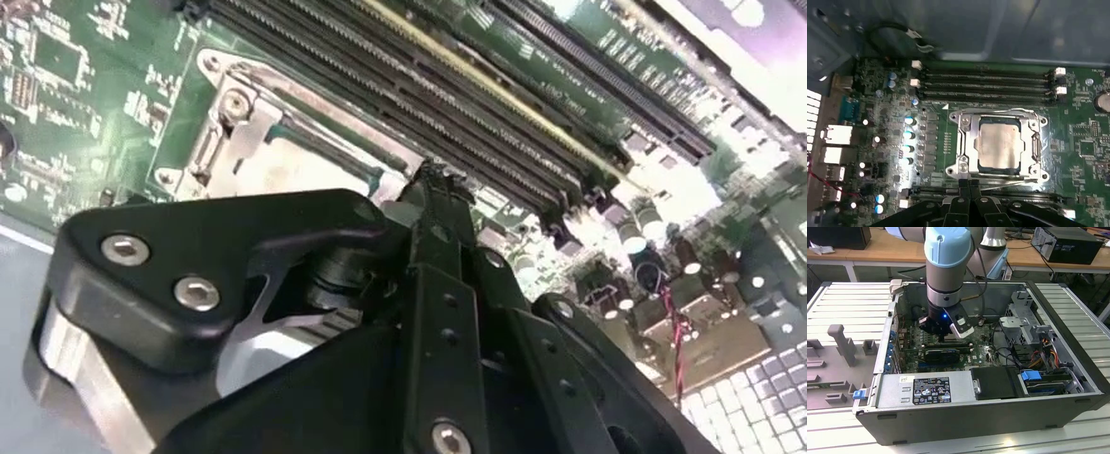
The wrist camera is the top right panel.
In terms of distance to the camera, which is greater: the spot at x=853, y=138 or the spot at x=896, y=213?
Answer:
the spot at x=853, y=138
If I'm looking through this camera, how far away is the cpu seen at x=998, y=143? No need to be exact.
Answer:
0.18 m
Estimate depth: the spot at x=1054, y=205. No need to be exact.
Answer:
0.17 m
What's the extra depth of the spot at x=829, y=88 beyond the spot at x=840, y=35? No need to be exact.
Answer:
0.03 m
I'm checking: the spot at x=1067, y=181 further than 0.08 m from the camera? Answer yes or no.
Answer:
yes
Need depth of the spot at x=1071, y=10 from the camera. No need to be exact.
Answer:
0.13 m
